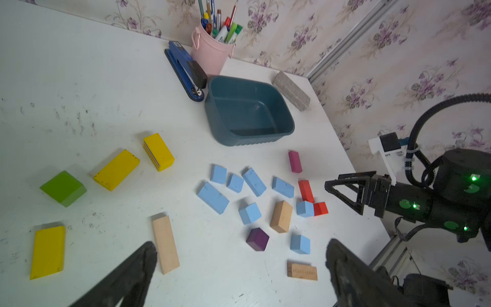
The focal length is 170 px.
How far is the magenta bar from the end of the gripper fingers? Tell me briefly.
Answer:
Roughly 439 millimeters.
What direction, left or right, puts the gripper in line with the green block? Answer in a sentence.
Answer:
For the green block, it's left.
From the tips of the fingers, how far forward along the approach axis is the green block? Tell me briefly.
Answer:
Still 117 millimeters.
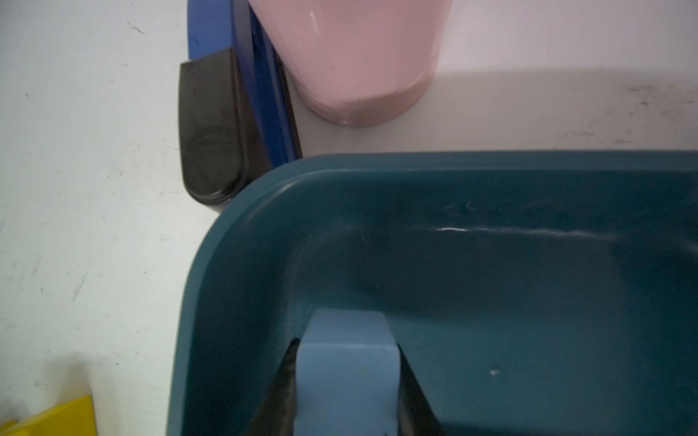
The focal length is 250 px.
How far is the pink pen cup located at (358,57) from the end of the gripper fingers? Tell me briefly.
Answer:
Roughly 109 millimeters.
